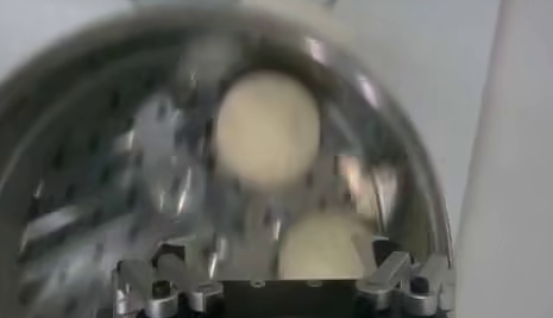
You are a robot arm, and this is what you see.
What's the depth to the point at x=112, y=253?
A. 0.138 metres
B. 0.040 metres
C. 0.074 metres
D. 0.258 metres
D.
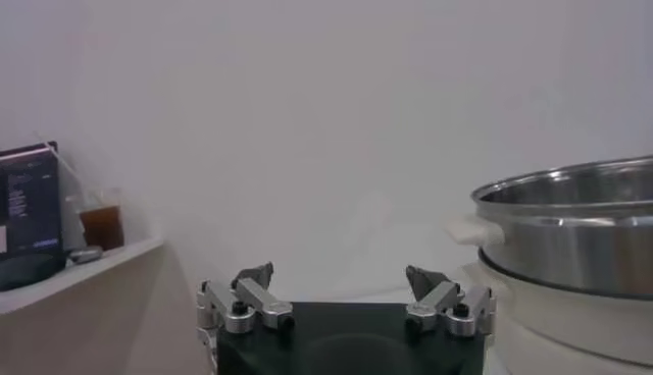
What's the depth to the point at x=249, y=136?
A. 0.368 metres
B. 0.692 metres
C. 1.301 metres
B.
